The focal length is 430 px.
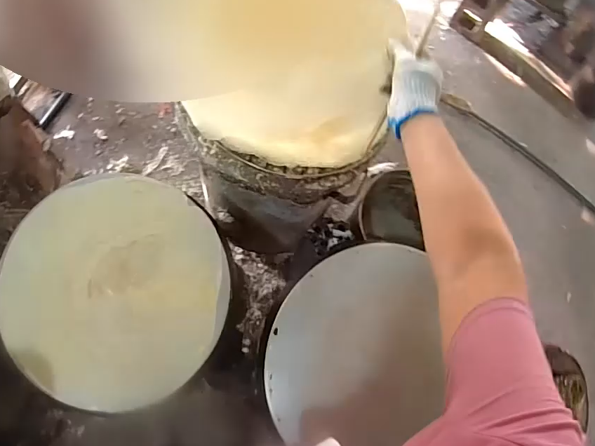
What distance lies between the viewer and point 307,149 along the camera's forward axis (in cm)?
65.2

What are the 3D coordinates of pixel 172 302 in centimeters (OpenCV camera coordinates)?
(-18.6, 11.9, 62.1)

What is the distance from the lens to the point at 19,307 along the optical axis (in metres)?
0.573

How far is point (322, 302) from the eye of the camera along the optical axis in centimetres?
64.9

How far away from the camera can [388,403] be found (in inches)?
23.59

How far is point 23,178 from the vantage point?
84.7cm

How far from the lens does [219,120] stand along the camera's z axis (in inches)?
25.18

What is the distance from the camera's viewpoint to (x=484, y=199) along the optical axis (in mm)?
409

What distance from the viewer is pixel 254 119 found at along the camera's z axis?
2.053 ft

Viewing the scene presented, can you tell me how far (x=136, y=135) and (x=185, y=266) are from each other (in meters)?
1.049

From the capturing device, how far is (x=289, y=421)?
0.593 meters

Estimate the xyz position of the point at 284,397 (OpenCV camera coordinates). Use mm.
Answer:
(-11, 257, 608)

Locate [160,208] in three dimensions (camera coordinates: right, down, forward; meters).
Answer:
(-0.215, -0.024, 0.659)
